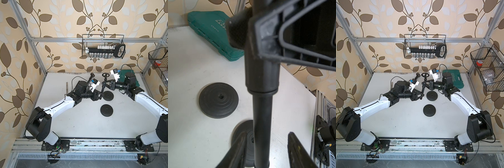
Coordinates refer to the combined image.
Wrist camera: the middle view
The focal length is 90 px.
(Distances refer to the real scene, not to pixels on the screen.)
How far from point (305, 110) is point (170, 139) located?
19.23 inches

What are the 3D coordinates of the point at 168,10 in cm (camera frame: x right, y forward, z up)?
(-29.9, 40.2, 25.3)

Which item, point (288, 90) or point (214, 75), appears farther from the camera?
point (288, 90)

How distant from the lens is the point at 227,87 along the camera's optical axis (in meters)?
0.337

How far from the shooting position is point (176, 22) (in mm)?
439

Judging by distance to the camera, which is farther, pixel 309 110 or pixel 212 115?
pixel 309 110

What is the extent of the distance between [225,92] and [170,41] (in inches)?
10.37

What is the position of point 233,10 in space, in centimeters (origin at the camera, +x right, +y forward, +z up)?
(-10.9, 62.1, 43.6)

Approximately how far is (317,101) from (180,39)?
718 mm

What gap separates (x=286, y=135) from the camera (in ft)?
1.099

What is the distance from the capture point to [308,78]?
0.593m

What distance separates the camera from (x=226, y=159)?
66 millimetres

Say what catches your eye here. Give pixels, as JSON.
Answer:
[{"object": "black stand pole", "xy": [261, 110]}]

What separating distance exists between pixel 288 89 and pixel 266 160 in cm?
43.4

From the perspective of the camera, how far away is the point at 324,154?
1.089ft

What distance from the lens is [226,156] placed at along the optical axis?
67 mm

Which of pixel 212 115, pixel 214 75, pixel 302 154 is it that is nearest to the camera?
pixel 302 154

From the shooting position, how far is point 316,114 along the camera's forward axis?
0.451m
